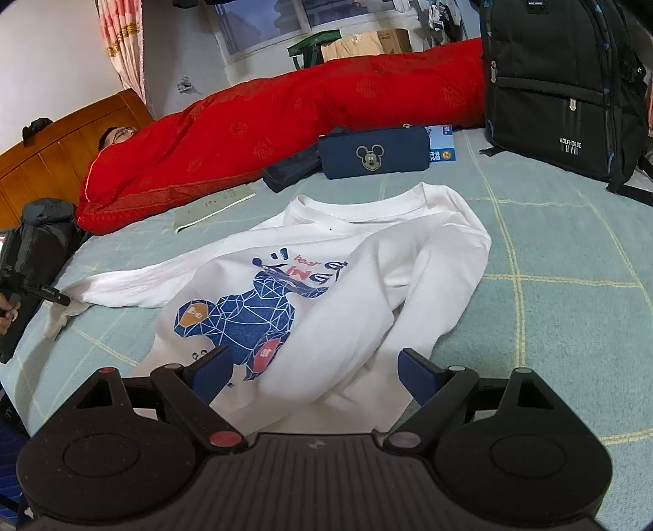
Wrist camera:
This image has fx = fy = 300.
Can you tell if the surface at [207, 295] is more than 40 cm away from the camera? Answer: no
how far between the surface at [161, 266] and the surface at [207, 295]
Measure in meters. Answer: 0.239 m
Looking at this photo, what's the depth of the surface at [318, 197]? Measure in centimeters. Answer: 48.6 cm
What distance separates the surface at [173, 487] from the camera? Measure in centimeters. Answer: 3.7 cm
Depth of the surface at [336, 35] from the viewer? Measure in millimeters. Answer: 1349 mm
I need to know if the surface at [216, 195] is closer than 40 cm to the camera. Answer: no
